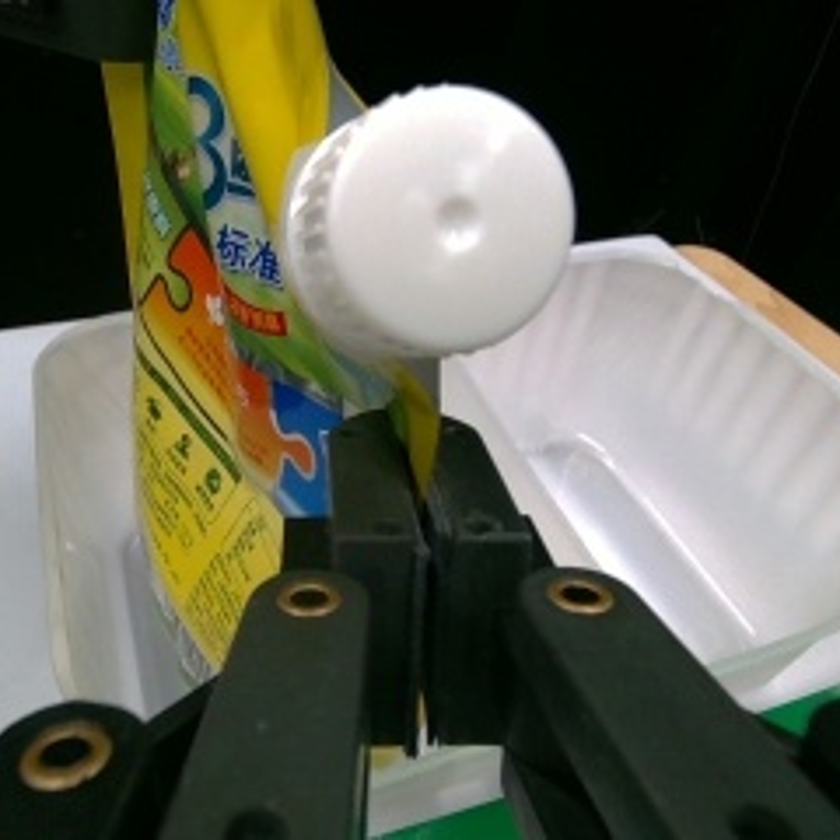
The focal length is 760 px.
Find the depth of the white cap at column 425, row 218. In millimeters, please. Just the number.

76

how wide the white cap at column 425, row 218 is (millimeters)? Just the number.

30

